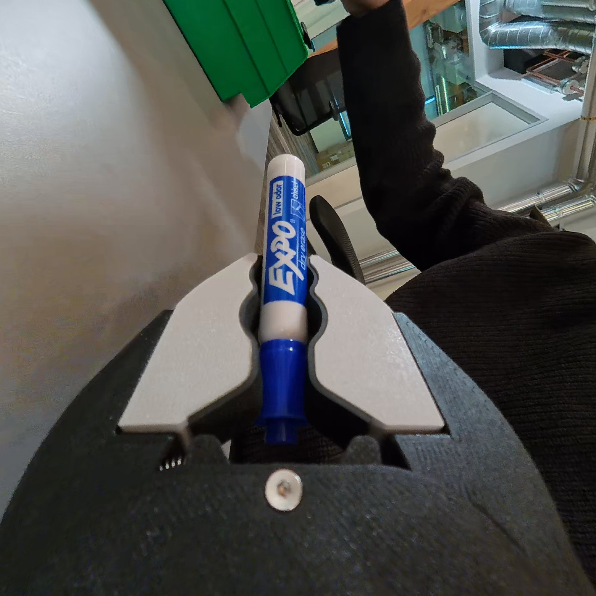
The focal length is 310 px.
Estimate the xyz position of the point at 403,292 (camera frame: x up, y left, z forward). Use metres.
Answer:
(0.008, -0.123, 0.368)

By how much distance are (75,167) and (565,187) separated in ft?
11.75

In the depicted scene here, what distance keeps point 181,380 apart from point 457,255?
479 mm

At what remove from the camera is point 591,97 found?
2.20 meters

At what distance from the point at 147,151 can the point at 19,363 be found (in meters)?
0.14

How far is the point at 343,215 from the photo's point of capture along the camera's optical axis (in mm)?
3360

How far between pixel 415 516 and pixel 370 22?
1.526 feet

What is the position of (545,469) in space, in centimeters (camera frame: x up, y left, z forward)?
(-11.9, -17.3, 23.0)

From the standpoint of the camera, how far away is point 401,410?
6.9cm

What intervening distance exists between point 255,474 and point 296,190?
0.11 meters

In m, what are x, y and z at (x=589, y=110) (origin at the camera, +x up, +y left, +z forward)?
(1.393, -2.137, 2.255)

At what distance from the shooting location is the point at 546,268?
1.040 feet

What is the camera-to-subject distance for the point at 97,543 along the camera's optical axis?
45 mm

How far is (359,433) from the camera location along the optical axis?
0.07m

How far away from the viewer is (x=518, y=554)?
0.05 m

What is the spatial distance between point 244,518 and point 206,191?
22.6 cm

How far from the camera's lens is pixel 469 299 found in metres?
0.33

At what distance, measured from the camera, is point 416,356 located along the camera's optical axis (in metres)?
0.08
